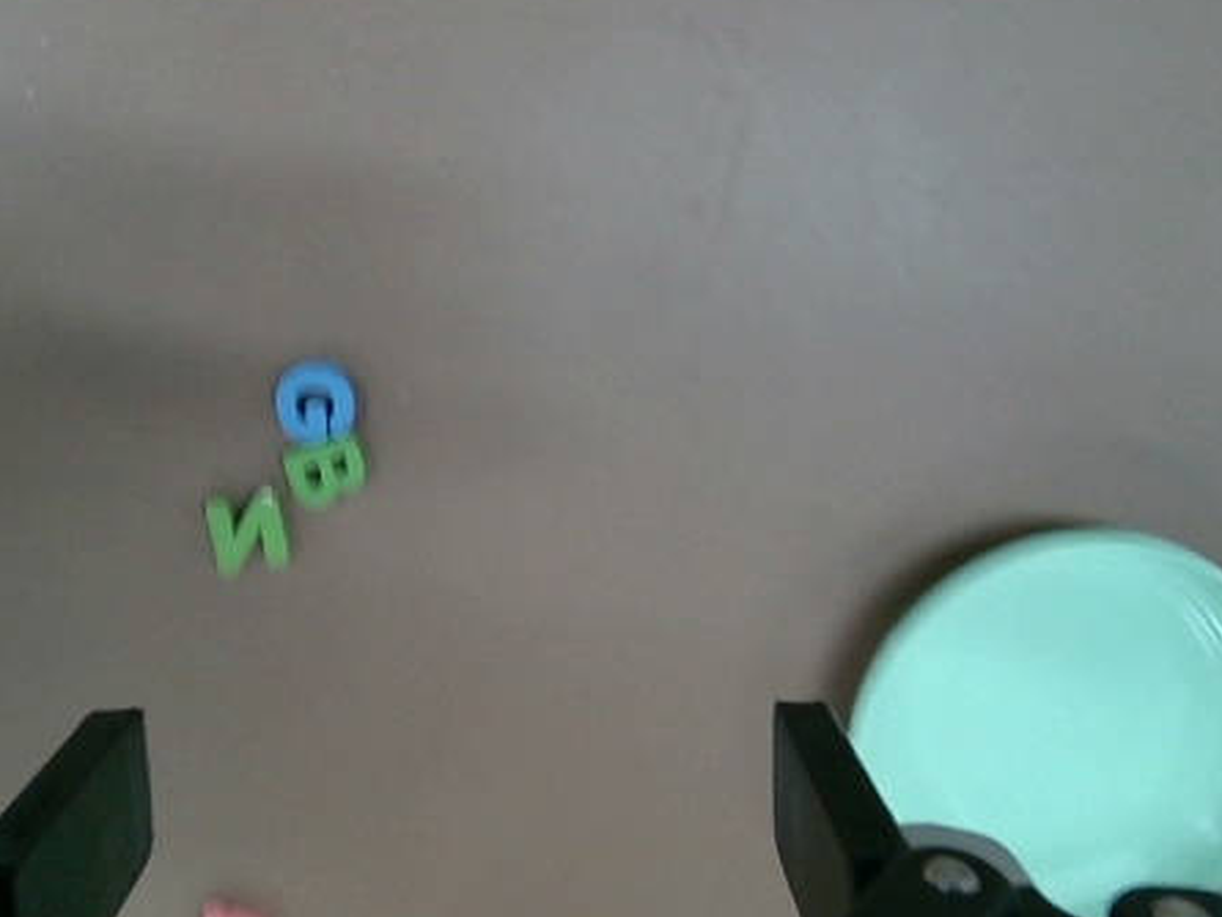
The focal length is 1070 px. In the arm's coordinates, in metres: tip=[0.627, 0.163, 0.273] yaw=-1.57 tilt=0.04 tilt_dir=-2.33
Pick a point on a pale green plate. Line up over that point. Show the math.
Pale green plate: at (1077, 717)
Going straight down, the gripper lands at: (478, 384)
Offset right in the picture ~ 0.265 m
Offset up in the picture ~ -0.156 m
Picture right, in the arm's axes = (cos(yaw), sin(yaw)) = (cos(-1.57), sin(-1.57)) = (0.001, -1.000)
Picture up, in the arm's axes = (-sin(yaw), cos(yaw)) = (1.000, 0.001)
Move = offset right * picture right + offset up * picture up = 0.265 * (0.001, -1.000) + (-0.156) * (1.000, 0.001) = (-0.156, -0.265) m
New position = tip + move = (0.627, 0.163) + (-0.156, -0.265) = (0.471, -0.102) m
Distance to move = sqrt((-0.156)**2 + (-0.265)**2) = 0.308 m
Lined up to begin with (within 0.02 m)? 0.308 >= 0.02, so no
